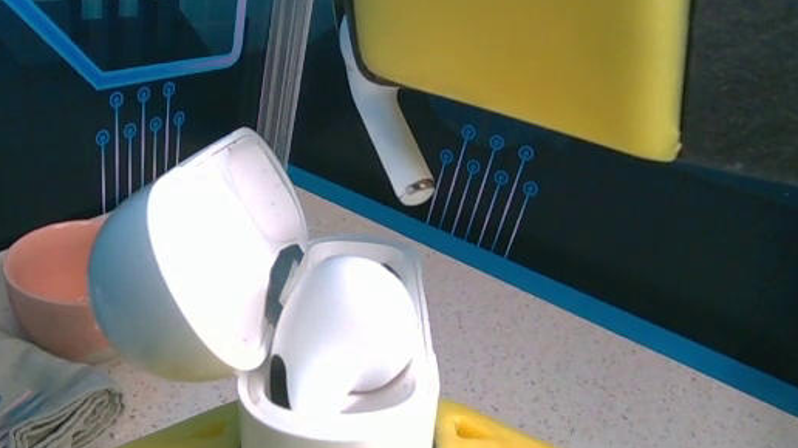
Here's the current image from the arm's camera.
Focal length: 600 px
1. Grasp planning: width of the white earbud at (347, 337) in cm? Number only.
1.5
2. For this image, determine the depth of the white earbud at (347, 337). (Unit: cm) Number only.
6.0
